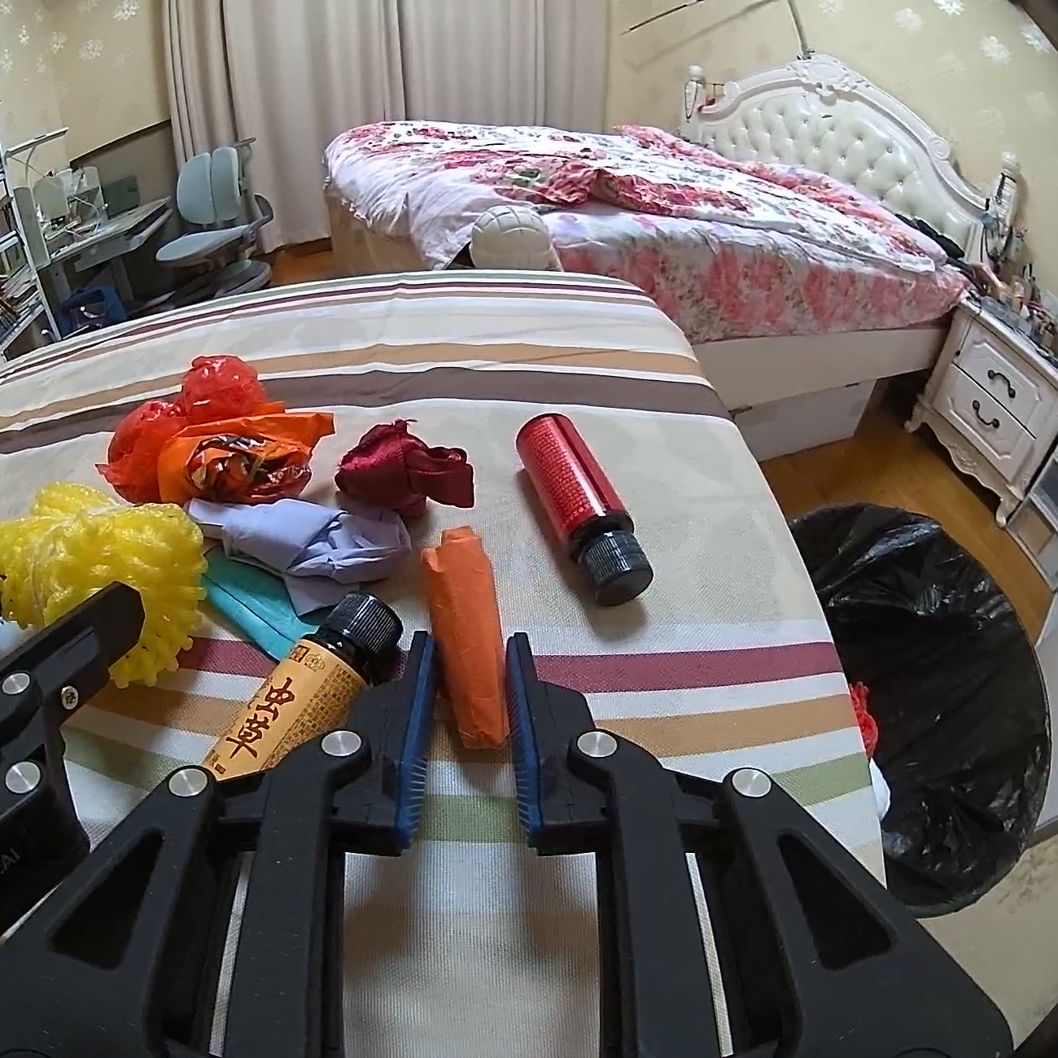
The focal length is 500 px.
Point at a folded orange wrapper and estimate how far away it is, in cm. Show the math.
Pixel: (463, 595)
Endpoints: (450, 528), (485, 749)
Apparent span = sqrt((485 - 450)^2 + (749 - 528)^2) = 224 px
True span: about 5.4 cm
Distance from the camera = focal length * true span / apparent span = 500 * 5.4 / 224 = 12.1 cm
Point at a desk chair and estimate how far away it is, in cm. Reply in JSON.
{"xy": [219, 220], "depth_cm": 185.8}
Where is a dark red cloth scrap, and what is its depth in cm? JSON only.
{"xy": [406, 469], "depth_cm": 14.1}
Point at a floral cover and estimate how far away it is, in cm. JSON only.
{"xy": [634, 204], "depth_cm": 58.0}
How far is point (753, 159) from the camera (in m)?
1.67
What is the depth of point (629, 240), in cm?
55.8
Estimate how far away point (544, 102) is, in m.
2.14
